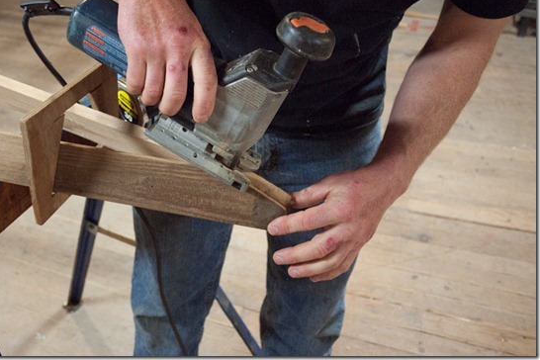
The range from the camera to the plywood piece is 98.5 cm.
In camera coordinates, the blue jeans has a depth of 127.6 cm.
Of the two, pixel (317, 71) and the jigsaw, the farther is pixel (317, 71).
